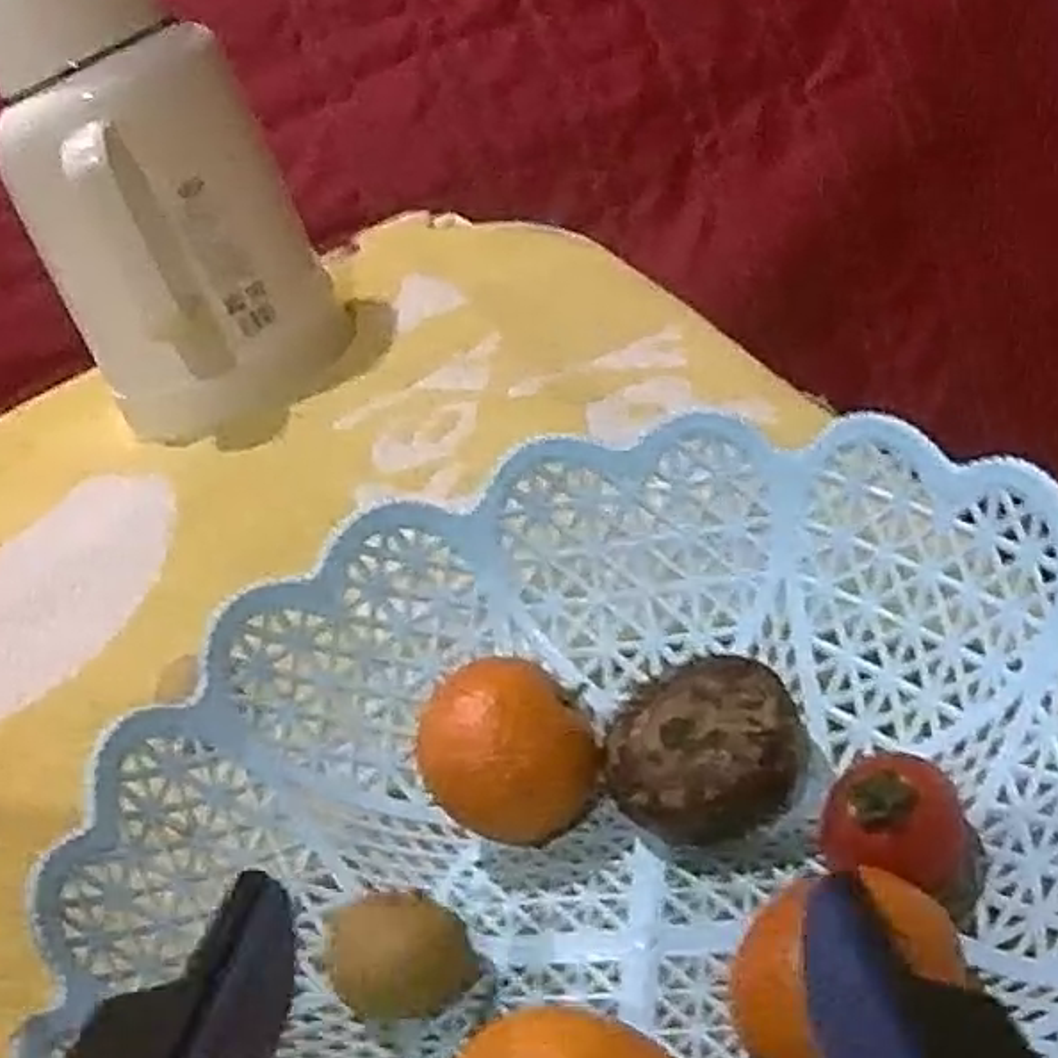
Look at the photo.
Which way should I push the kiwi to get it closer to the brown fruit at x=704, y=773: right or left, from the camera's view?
Right
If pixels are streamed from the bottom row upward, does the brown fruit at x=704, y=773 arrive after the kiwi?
Yes
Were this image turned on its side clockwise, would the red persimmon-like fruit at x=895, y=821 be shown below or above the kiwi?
Below
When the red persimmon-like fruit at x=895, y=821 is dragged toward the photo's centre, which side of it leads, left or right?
Left
